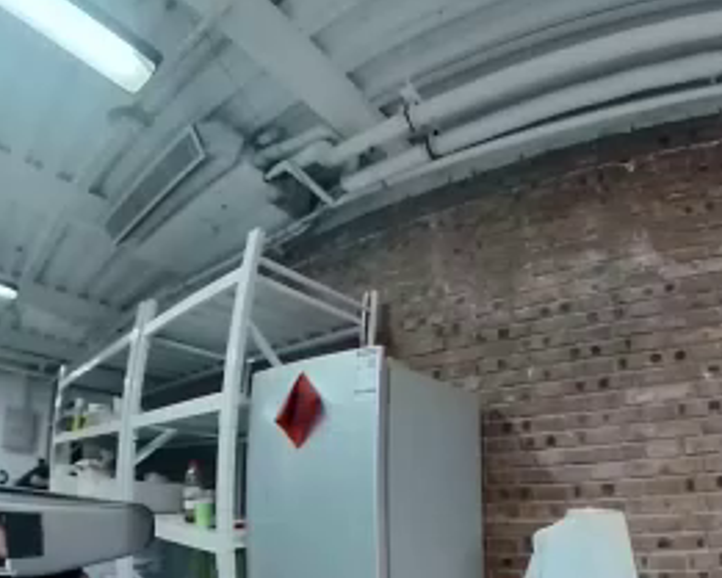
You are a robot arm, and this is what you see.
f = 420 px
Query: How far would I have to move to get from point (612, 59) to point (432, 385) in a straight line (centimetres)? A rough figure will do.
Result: 118 cm
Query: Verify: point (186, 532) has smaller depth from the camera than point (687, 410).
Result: no
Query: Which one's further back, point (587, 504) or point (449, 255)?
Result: point (449, 255)
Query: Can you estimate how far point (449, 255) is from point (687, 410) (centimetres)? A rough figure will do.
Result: 111 cm
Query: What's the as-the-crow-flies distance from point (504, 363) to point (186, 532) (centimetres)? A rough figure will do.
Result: 123 cm
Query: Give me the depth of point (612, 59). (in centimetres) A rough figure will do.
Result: 114 cm
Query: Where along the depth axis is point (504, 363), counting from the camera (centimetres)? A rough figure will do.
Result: 139 cm
